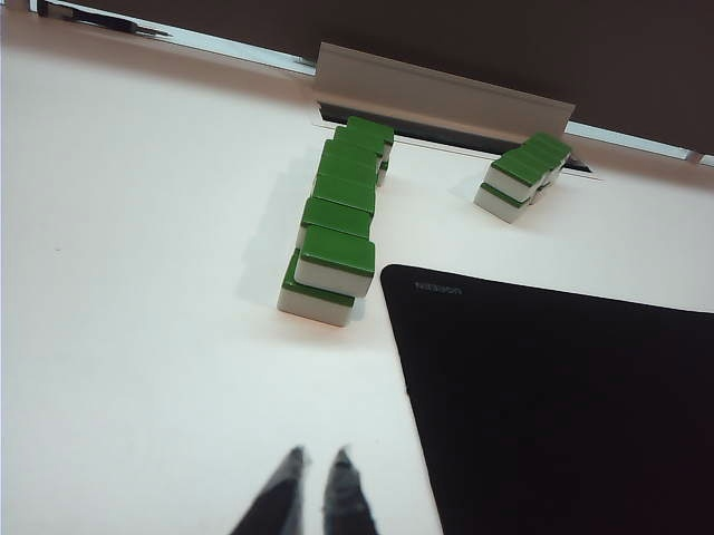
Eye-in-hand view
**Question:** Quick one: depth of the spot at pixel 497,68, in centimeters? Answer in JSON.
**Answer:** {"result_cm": 68.8}

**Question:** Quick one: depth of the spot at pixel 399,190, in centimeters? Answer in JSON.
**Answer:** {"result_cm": 47.9}

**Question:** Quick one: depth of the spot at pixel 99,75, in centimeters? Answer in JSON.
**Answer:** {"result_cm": 48.1}

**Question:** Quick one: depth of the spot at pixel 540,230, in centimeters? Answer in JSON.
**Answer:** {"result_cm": 50.0}

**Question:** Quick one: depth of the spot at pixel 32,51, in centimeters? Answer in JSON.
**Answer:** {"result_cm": 47.9}

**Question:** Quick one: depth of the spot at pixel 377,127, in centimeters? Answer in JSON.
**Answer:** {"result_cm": 46.3}

